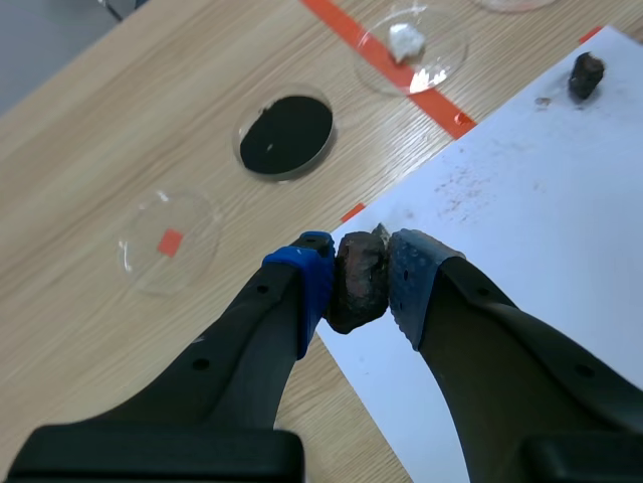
Query: Which has the larger distance to the camera, point x=572, y=168 or point x=112, y=82?
Result: Point x=112, y=82.
Query: How far does the camera sit from point x=425, y=439 in cm? Roughly is fine. Write numbers in words.
Result: Twenty-two centimetres.
Query: Estimate the real-world distance between point x=500, y=117 and point x=572, y=168. Give it in cm. Roughly is fine. Write numbers in words.
Result: Six centimetres.
Query: Which is the more distant of point x=500, y=117 and point x=219, y=69?
Result: Point x=219, y=69.
